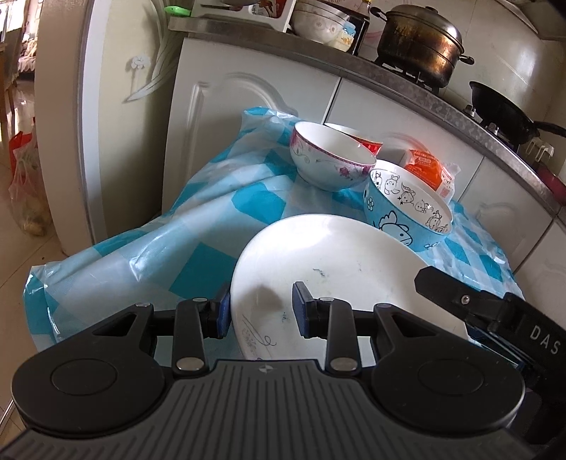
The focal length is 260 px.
estimated 3D distance, the surface at (x=150, y=272) to the surface at (x=284, y=320) (centimeters)	9.2
the surface at (x=159, y=208) range from camera (centimeters)	89.0
direct distance the surface at (x=329, y=360)–the surface at (x=159, y=208) (centimeters)	93.3
Distance (the surface at (x=461, y=85), the surface at (x=363, y=110)) (centimeters)	66.3
the surface at (x=150, y=272) camera depth (centimeters)	15.8
depth to the surface at (x=363, y=110) (centimeters)	48.8
